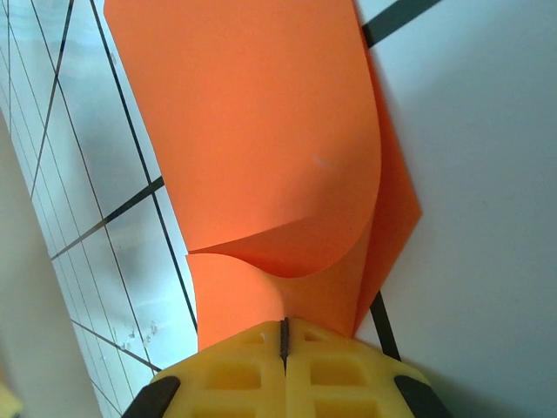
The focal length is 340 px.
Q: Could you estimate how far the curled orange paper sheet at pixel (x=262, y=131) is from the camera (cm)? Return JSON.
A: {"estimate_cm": 8.3}
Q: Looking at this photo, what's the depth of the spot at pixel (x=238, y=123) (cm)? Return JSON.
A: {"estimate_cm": 8.9}
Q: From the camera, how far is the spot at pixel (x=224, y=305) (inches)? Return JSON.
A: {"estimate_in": 4.7}
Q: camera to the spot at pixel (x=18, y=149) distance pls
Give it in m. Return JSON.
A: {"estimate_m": 0.499}
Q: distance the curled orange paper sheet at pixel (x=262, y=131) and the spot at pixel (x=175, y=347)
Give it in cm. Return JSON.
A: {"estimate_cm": 14.0}
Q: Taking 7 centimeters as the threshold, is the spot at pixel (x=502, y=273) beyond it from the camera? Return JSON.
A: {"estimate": false}
